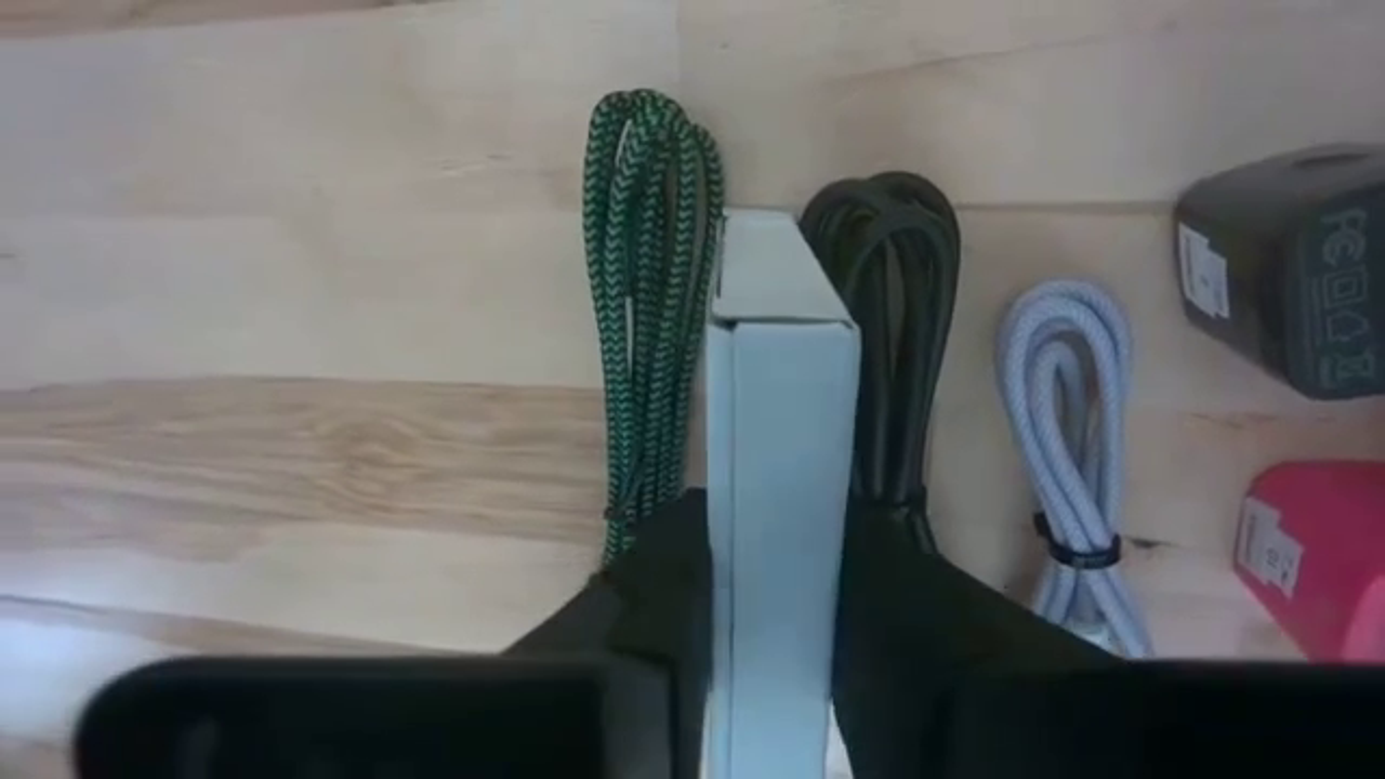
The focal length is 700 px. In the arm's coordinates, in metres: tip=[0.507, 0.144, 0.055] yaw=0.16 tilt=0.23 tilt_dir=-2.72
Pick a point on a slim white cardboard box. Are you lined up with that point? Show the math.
Slim white cardboard box: pixel (775, 444)
Spot straight below the gripper: (764, 512)
Offset right in the image ~ 0.004 m
Offset up in the image ~ 0.028 m
Image right, in the arm's axes = (cos(yaw), sin(yaw)) = (cos(0.16), sin(0.16)) = (0.987, 0.159)
Image up, in the arm's axes = (-sin(yaw), cos(yaw)) = (-0.159, 0.987)
Move = offset right * image right + offset up * image up = 0.004 * (0.987, 0.159) + 0.028 * (-0.159, 0.987) = (-0.001, 0.028) m
New position = tip + move = (0.507, 0.144) + (-0.001, 0.028) = (0.506, 0.172) m
Length of the move = sqrt((-0.001)**2 + 0.028**2) = 0.028 m
Lined up (within 0.02 m)? 0.028 >= 0.02, so no
